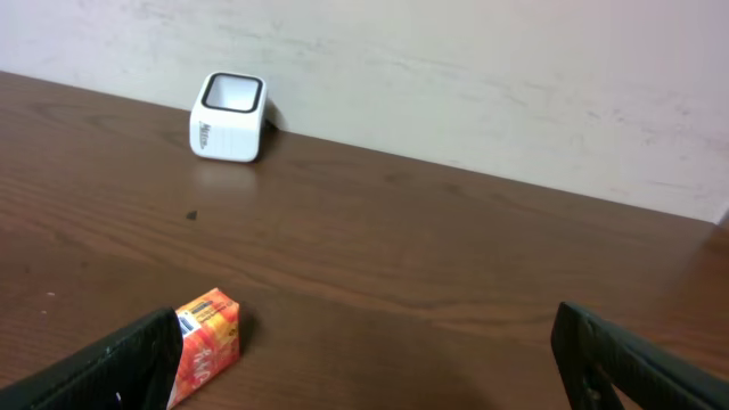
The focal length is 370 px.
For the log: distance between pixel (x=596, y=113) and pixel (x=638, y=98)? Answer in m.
0.056 m
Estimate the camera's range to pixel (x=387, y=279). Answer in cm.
34.9 cm
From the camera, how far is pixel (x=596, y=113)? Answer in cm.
53.6 cm
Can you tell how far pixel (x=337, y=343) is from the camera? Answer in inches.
11.1 in
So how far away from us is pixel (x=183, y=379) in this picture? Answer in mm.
211 mm
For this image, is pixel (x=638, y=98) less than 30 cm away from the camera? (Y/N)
N
